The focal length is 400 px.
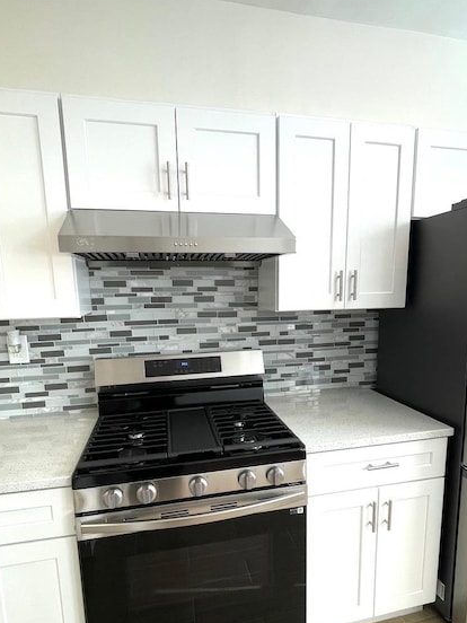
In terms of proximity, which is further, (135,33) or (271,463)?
(135,33)

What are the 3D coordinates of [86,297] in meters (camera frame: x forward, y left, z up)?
(1.86, 0.65, 0.05)

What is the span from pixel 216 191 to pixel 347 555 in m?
1.63

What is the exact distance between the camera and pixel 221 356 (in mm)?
1979

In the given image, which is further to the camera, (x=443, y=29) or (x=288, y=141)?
(x=443, y=29)

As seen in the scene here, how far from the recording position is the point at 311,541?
152cm

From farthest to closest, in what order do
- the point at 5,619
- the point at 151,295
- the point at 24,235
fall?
the point at 151,295 > the point at 24,235 > the point at 5,619

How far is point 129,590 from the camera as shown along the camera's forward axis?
1.32 m

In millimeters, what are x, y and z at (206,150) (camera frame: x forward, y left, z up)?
(1735, 100, 639)

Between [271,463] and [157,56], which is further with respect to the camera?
[157,56]

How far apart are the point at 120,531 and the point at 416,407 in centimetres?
143

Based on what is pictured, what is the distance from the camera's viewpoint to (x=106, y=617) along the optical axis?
132 centimetres

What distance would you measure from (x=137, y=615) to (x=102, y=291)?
4.41 feet

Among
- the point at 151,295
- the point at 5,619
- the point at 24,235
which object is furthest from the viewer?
the point at 151,295

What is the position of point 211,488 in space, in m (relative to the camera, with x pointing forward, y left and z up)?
(1.36, 0.08, -0.63)

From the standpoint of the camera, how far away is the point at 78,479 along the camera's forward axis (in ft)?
4.25

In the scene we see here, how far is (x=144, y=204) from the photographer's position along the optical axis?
171cm

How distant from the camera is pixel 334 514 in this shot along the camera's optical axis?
155 cm

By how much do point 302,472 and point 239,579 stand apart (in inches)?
18.2

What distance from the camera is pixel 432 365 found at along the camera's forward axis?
1779 mm

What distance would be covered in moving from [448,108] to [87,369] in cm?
232

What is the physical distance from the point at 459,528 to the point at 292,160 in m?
1.75

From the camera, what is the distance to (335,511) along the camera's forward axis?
5.07 ft
